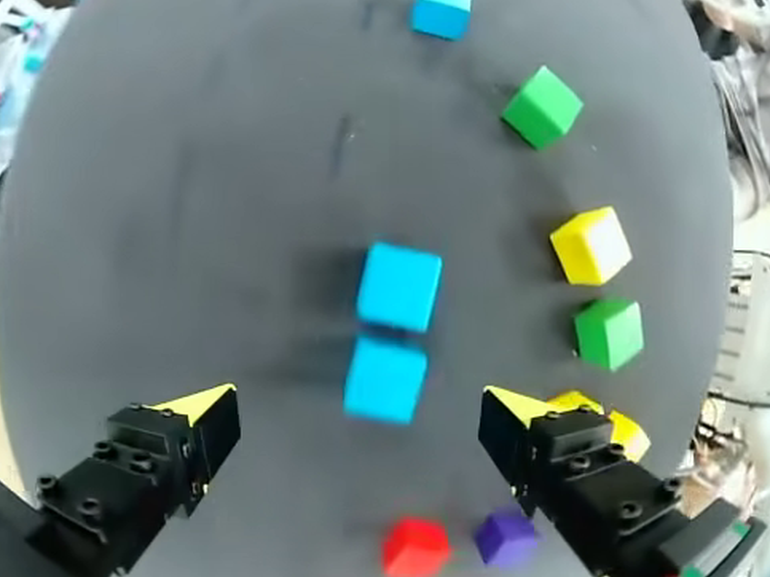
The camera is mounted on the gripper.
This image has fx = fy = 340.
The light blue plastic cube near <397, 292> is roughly 3.1 cm across.
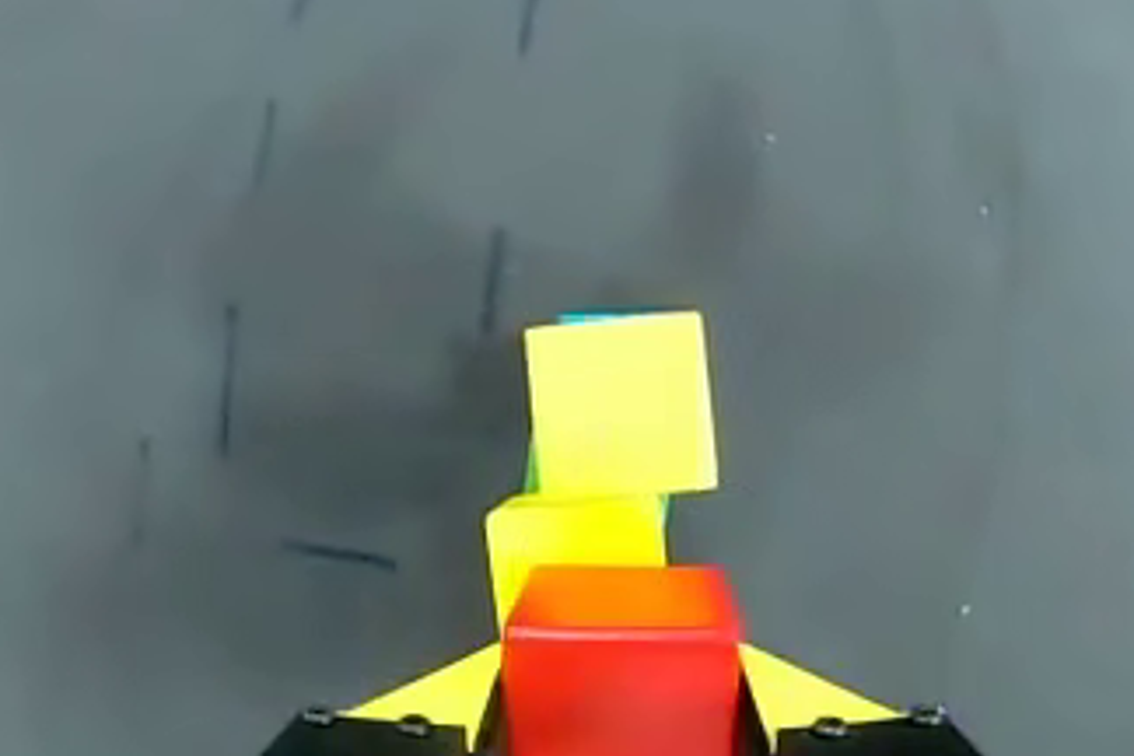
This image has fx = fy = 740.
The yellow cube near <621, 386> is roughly 3.0 cm across.
